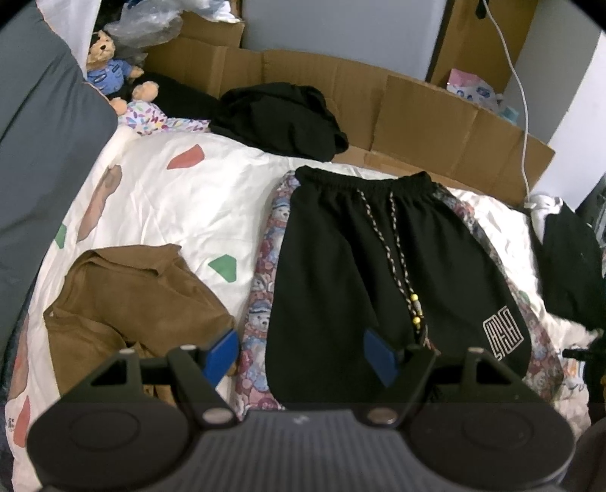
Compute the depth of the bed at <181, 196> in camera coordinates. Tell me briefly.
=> The distance between the lens and the bed at <181, 196> is 0.459 m.
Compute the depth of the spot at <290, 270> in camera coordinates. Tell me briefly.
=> The distance between the lens and the spot at <290, 270> is 0.414 m.
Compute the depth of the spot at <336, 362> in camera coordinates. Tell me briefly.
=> The distance between the lens and the spot at <336, 362> is 0.353 m.
